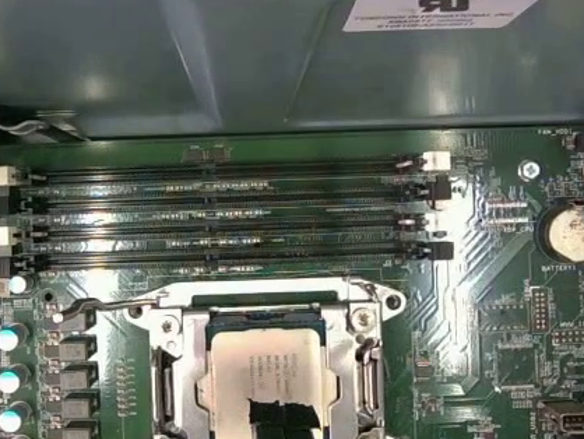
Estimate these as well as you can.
Q1. Compute the norm of the vector from the spot at (90, 27) to the cpu located at (264, 365).
[A] 28.8 centimeters
[B] 13.4 centimeters
[C] 6.3 centimeters
[D] 2.9 centimeters
A1. [B] 13.4 centimeters

Q2. Compute the norm of the vector from the spot at (323, 297) to the spot at (152, 427).
[A] 4.2 centimeters
[B] 7.7 centimeters
A2. [B] 7.7 centimeters

Q3. Compute the norm of the vector from the spot at (305, 7) to the spot at (2, 232).
[A] 13.8 centimeters
[B] 6.5 centimeters
A3. [A] 13.8 centimeters

